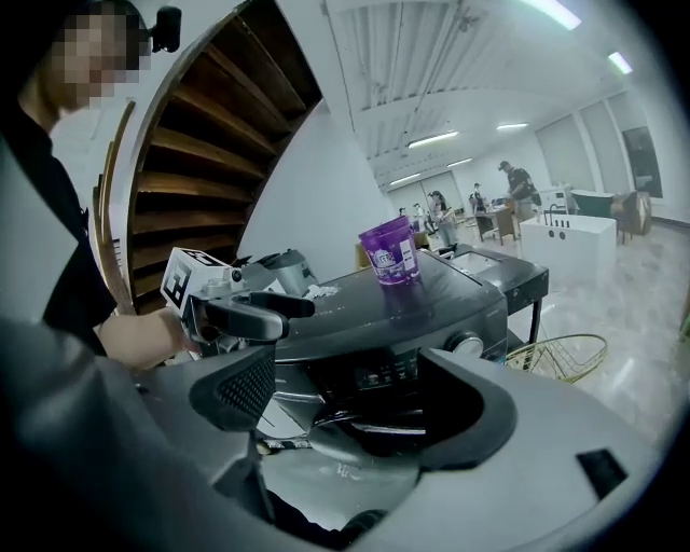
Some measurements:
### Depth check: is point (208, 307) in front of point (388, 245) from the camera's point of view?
Yes.

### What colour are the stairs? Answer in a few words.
Dark brown

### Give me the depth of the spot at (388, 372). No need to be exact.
Approx. 10 inches.

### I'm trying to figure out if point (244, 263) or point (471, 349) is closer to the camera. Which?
Point (471, 349).

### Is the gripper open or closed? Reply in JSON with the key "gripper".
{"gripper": "open"}

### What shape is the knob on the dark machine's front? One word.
Round

